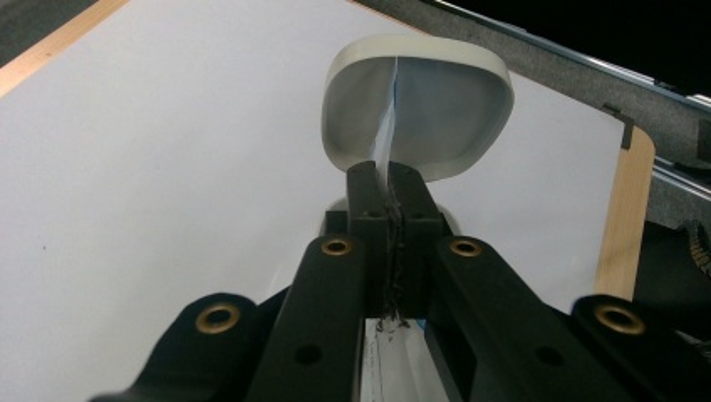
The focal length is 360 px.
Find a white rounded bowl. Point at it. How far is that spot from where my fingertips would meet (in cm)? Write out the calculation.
Where the fingertips would meet: at (388, 221), depth ≈ 11.2 cm
White rounded bowl: at (436, 108), depth ≈ 15.0 cm
Ahead = object depth - fingertip depth = 15.0 - 11.2 = 3.8 cm
Right of the fingertips ≈ 2.4 cm
Down from the fingertips ≈ -4.5 cm
Distance = √(ahead² + right² + down²) = √(3.8² + 2.4² + (-4.5)²) = 6.4 cm
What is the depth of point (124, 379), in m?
0.23
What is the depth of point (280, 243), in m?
0.27
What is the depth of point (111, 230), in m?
0.27
